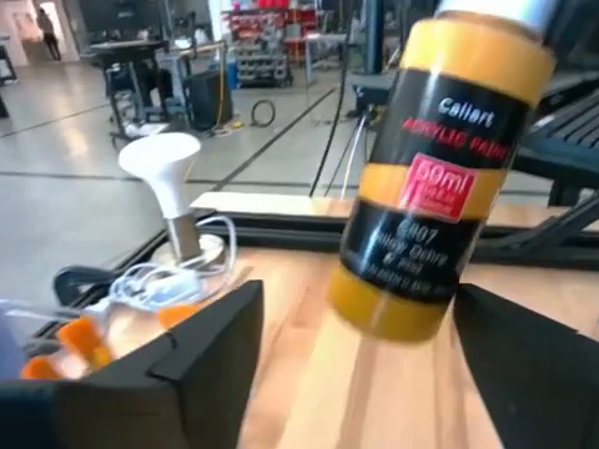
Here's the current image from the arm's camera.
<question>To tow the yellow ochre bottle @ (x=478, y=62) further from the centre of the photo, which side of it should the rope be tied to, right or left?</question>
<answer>right</answer>
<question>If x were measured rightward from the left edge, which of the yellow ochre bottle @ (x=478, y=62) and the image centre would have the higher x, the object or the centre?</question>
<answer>the object</answer>
